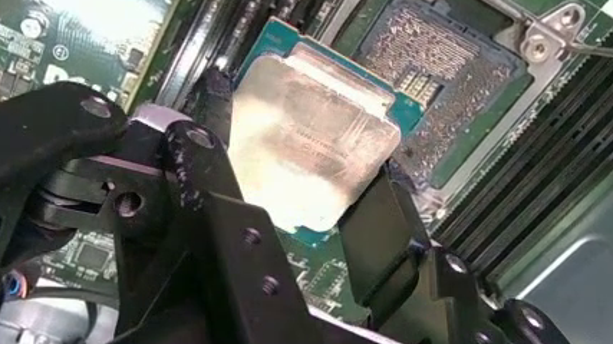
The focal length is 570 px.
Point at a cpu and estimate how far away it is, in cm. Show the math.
Location: (315, 139)
Opposite edges: (234, 90), (371, 180)
Span in the image = √((371 - 234)² + (180 - 90)²) = 164 px
Real span ≈ 4.3 cm
Distance = focal length × real span / span in the image = 570 × 4.3 / 164 = 14.9 cm
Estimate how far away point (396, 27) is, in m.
0.178
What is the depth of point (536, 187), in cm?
21.3
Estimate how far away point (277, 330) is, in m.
0.071
